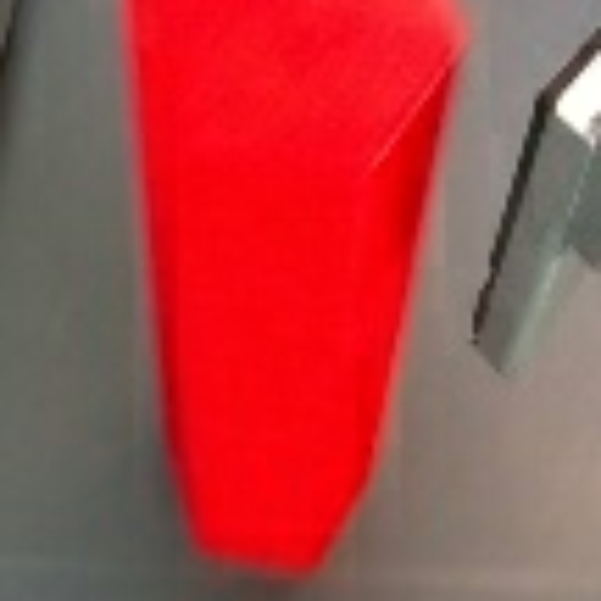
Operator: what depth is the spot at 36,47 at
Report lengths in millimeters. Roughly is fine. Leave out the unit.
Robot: 263
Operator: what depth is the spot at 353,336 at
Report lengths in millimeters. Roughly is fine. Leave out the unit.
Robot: 141
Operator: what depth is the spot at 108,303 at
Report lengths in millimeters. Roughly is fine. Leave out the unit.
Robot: 224
